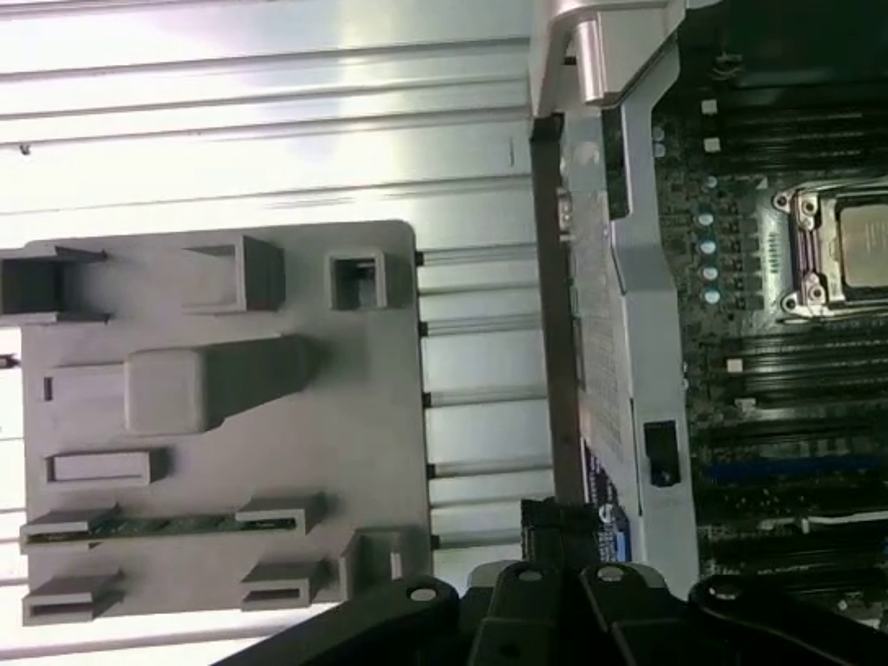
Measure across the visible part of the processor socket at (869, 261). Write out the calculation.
Actual size ≈ 7.3 cm
Endpoints: (863, 181), (874, 314)
Apparent size = sqrt((874 - 863)^2 + (314 - 181)^2) = 133 px
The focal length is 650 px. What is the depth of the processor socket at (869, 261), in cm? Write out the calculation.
Distance from the camera = focal length * actual size / apparent size = 650 * 7.3 / 133 = 35.7 cm
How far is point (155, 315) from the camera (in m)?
0.353
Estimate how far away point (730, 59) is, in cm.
31.1
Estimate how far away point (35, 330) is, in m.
0.351
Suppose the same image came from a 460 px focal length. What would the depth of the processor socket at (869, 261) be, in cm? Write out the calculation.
Distance from the camera = focal length * actual size / apparent size = 460 * 7.3 / 133 = 25.2 cm
